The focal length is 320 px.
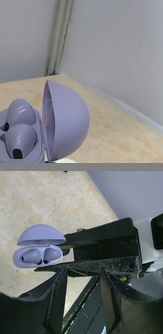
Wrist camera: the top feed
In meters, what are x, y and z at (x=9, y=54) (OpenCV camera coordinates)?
(-0.189, -0.070, 0.825)

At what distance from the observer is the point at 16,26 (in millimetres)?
808

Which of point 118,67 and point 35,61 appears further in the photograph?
point 35,61

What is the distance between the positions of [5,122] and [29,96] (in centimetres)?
59.6

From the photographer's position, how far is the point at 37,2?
827mm

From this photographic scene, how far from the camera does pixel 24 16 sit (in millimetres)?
815

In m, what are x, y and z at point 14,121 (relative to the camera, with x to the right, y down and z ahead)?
(-0.029, 0.017, 0.133)

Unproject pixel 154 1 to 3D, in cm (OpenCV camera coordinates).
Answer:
(14.4, -16.0, 69.7)

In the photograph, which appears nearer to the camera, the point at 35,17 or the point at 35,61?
the point at 35,17

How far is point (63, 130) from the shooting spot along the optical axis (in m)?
0.120

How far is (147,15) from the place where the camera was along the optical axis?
71.3 cm

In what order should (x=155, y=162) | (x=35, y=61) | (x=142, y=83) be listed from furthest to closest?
(x=35, y=61)
(x=142, y=83)
(x=155, y=162)

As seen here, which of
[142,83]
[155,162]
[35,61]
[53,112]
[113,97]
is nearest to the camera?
[53,112]

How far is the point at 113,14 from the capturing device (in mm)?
779

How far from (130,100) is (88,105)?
0.101 meters

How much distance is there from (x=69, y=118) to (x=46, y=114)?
15mm

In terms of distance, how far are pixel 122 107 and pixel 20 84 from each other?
25.2 cm

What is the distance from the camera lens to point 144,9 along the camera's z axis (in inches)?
28.20

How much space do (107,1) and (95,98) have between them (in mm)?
230

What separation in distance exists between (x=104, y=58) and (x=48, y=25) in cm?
18.5

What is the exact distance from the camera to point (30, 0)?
81.0cm

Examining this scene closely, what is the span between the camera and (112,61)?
796 millimetres

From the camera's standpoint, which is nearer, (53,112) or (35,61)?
(53,112)
